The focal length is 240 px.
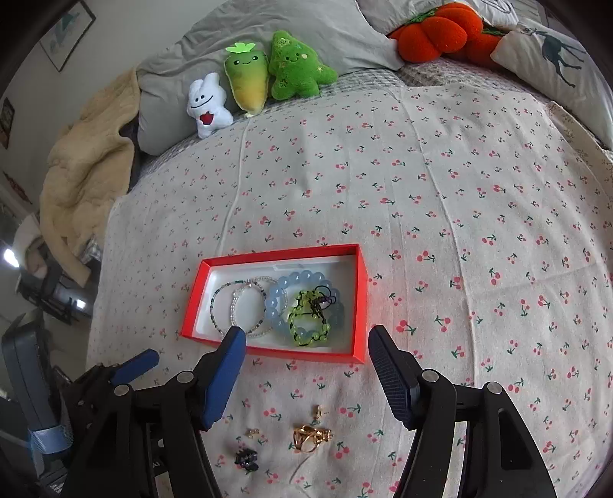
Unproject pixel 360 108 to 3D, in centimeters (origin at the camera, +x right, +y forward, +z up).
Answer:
(8.7, 31.8, 26.6)

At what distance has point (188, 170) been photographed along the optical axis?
421mm

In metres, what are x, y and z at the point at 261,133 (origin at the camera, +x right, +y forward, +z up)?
(-0.085, 0.373, 0.248)

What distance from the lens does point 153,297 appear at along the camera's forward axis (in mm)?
330

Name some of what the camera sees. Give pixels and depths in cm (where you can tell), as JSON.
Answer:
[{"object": "gold ring", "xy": [310, 436]}, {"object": "gold charm", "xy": [318, 412], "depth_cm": 18.6}, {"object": "green bead bracelet", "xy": [307, 321]}, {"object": "beige blanket", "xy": [84, 181]}, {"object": "red box", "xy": [356, 303], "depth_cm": 16.6}, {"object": "pale blue bead bracelet", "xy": [279, 303]}]

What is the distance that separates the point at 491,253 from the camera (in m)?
0.189

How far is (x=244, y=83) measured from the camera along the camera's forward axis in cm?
42.2

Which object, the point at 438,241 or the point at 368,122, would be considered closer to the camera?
the point at 438,241

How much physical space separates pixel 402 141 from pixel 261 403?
14.89 inches

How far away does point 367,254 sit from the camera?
24.2 cm

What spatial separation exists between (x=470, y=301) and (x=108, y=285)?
70.3cm

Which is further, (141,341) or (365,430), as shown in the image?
(141,341)

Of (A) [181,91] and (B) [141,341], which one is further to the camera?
(A) [181,91]

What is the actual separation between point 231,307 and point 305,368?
9.5cm

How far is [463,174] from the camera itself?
0.243 meters

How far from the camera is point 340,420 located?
6.91 inches

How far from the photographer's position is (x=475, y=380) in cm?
14.8

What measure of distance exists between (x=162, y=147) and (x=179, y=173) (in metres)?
0.387
